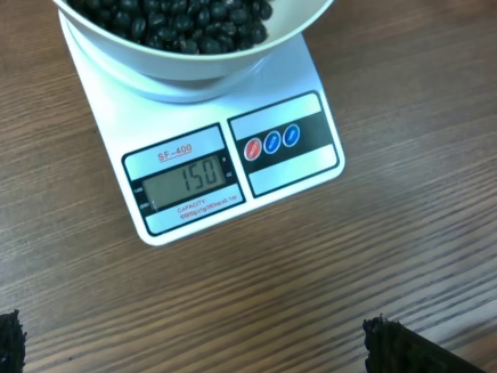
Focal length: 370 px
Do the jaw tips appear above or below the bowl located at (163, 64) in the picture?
below
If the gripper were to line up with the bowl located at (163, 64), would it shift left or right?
left
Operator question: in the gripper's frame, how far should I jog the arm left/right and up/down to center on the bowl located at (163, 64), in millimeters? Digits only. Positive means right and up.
[-18, 56]
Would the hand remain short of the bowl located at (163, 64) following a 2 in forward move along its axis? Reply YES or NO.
YES
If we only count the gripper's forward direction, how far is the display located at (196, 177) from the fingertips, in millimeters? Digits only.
153
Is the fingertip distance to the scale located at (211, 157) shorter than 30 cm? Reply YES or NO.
YES
